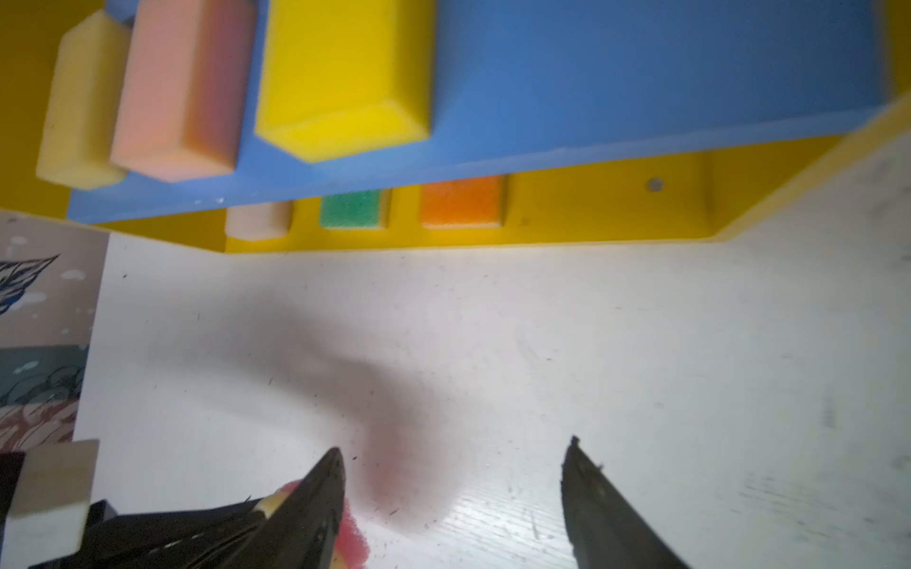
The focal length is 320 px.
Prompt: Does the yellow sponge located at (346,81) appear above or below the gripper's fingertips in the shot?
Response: above

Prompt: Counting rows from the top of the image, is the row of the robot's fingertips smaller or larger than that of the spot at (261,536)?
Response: smaller

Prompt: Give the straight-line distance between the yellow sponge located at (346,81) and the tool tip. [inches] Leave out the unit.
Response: 5.0

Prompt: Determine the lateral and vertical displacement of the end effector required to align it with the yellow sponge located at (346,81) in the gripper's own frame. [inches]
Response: left: 1.5, up: 3.8

